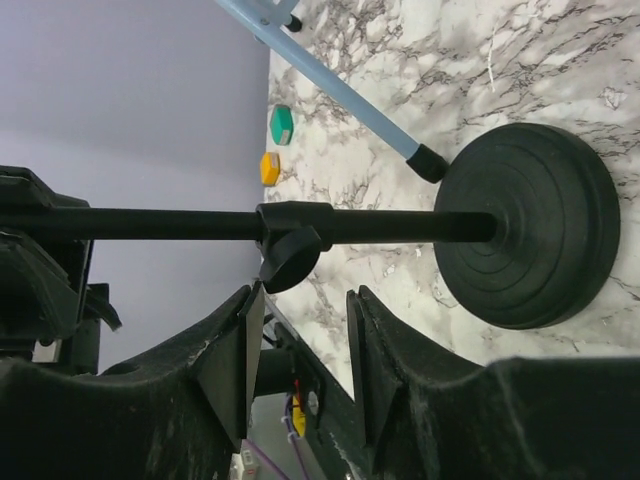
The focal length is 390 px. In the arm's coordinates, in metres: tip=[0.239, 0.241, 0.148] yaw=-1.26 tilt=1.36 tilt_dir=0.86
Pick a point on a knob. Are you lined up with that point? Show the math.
Knob: pixel (290, 252)
Where the gripper would land if lowered straight down: (537, 289)
Error right in the image: about 0.004 m
Error up in the image: about 0.016 m
Image right, in the arm's axes = (cos(yaw), sin(yaw)) = (cos(-1.26), sin(-1.26)) = (0.306, -0.952)
Image up, in the arm's axes = (-sin(yaw), cos(yaw)) = (0.952, 0.306)
Move = error right * image right + error up * image up = 0.004 * (0.306, -0.952) + 0.016 * (0.952, 0.306) = (0.016, 0.001) m
Goal = tip + move = (0.239, 0.241) + (0.016, 0.001) = (0.255, 0.242) m
Length of the move = sqrt(0.016^2 + 0.001^2) = 0.016 m
Lined up (within 0.02 m)? 0.016 < 0.02, so yes
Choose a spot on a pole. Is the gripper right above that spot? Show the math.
Pole: pixel (380, 226)
Where the gripper would land if lowered straight down: (537, 289)
Error right in the image: about -0.013 m
Error up in the image: about 0.031 m
Image right, in the arm's axes = (cos(yaw), sin(yaw)) = (cos(-1.26), sin(-1.26)) = (0.306, -0.952)
Image up, in the arm's axes = (-sin(yaw), cos(yaw)) = (0.952, 0.306)
Move = error right * image right + error up * image up = -0.013 * (0.306, -0.952) + 0.031 * (0.952, 0.306) = (0.026, 0.022) m
Goal = tip + move = (0.239, 0.241) + (0.026, 0.022) = (0.265, 0.263) m
Length of the move = sqrt(0.026^2 + 0.022^2) = 0.034 m
Lined up (within 0.02 m)? 0.034 >= 0.02, so no
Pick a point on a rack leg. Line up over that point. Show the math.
Rack leg: pixel (340, 95)
Where the gripper would land if lowered straight down: (537, 289)
Error right in the image: about -0.082 m
Error up in the image: about 0.129 m
Image right, in the arm's axes = (cos(yaw), sin(yaw)) = (cos(-1.26), sin(-1.26)) = (0.306, -0.952)
Image up, in the arm's axes = (-sin(yaw), cos(yaw)) = (0.952, 0.306)
Move = error right * image right + error up * image up = -0.082 * (0.306, -0.952) + 0.129 * (0.952, 0.306) = (0.098, 0.118) m
Goal = tip + move = (0.239, 0.241) + (0.098, 0.118) = (0.337, 0.359) m
Length of the move = sqrt(0.098^2 + 0.118^2) = 0.153 m
Lined up already (within 0.02 m)? 0.153 >= 0.02, so no
